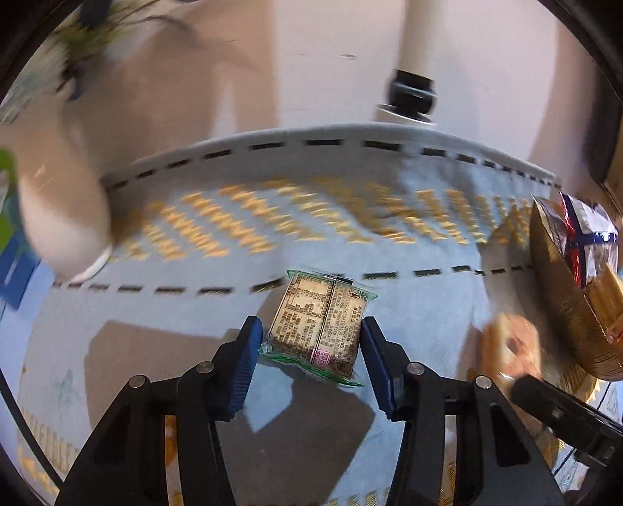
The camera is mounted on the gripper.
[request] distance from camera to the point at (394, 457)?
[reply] That's 9.3 cm.
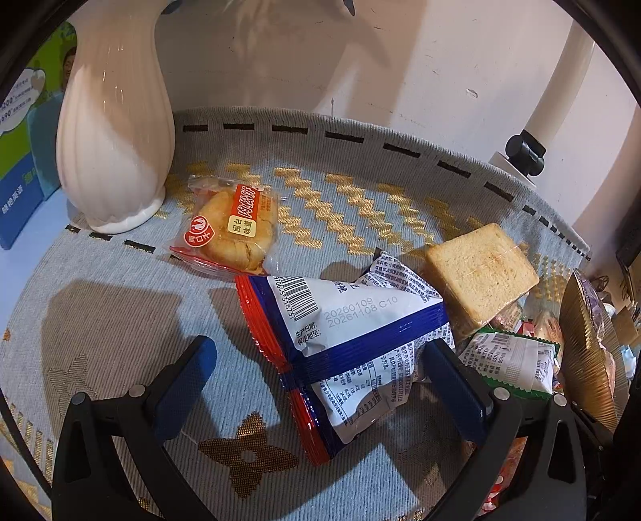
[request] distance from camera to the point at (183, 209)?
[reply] That's 16.6 cm.
